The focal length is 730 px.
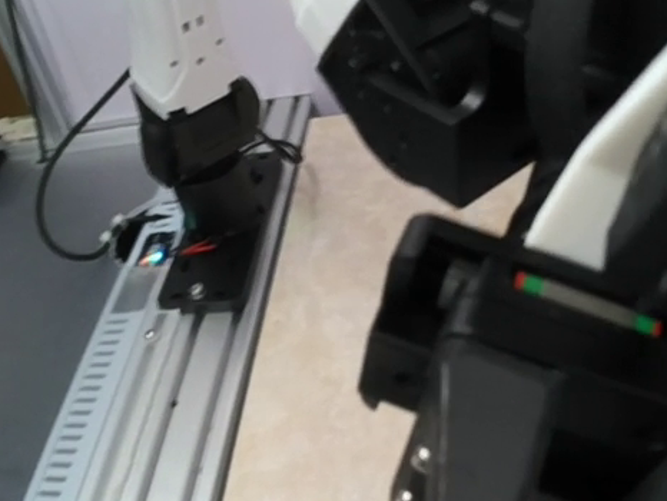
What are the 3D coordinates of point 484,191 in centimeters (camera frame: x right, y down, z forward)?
(4.8, -1.9, 23.1)

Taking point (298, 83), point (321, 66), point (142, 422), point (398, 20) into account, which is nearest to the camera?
point (398, 20)

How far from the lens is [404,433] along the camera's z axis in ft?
1.387

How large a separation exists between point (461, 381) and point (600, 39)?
0.299ft

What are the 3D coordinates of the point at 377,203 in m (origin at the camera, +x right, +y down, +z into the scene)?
(0.036, -0.038, 0.599)

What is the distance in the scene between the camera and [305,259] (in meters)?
0.561

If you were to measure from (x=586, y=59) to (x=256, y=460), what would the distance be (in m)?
0.332

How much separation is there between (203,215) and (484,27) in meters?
0.396

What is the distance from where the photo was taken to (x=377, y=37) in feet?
0.739

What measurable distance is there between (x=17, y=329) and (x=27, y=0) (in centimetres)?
36.8

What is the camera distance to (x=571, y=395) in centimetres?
12.6

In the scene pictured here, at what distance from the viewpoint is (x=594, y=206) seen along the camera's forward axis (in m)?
0.127

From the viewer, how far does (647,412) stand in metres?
0.120

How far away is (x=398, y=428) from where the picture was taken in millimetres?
427

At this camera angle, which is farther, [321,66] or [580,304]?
[321,66]

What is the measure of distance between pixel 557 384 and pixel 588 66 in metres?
0.084

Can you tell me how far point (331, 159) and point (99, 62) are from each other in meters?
0.296

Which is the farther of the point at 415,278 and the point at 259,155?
the point at 259,155

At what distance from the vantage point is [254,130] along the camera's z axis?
1.739 feet

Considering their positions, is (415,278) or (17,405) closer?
(415,278)

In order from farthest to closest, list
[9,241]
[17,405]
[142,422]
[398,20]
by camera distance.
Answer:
1. [9,241]
2. [17,405]
3. [142,422]
4. [398,20]

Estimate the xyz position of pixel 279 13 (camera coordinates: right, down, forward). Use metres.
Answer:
(-0.054, -0.237, 0.712)

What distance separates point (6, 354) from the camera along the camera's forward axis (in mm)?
539
